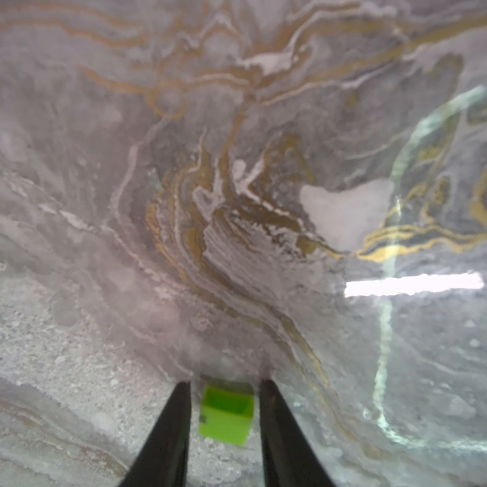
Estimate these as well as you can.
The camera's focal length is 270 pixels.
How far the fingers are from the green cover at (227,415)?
0.006 m

